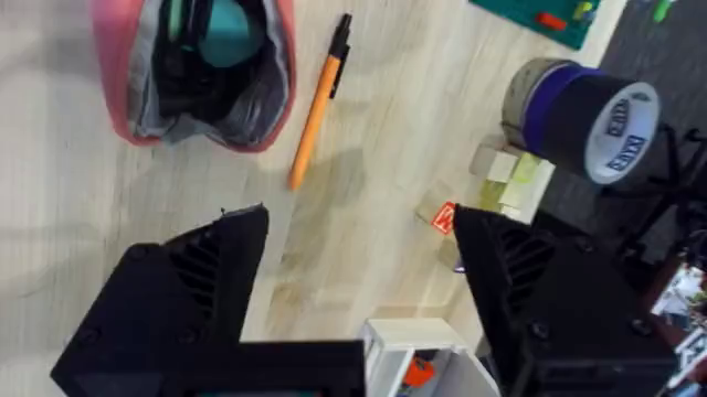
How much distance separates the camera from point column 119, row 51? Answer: Point column 119, row 51 sits about 0.189 metres away.
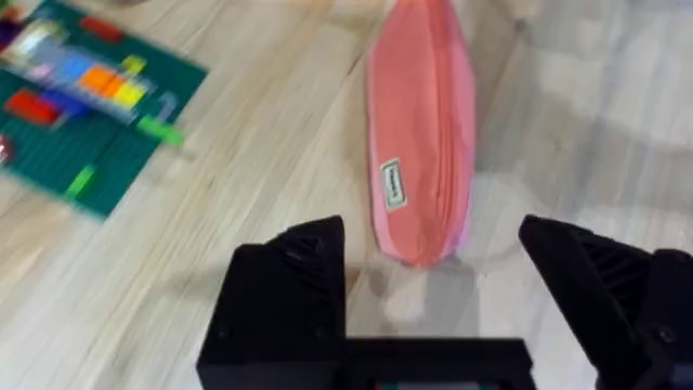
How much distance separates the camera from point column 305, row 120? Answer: Point column 305, row 120 sits about 0.355 metres away.
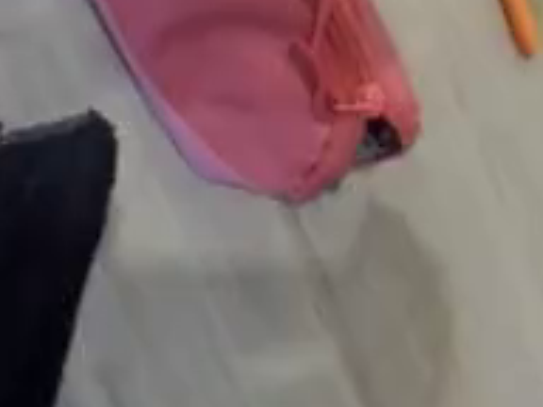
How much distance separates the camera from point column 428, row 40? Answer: Point column 428, row 40 sits about 0.433 metres away.
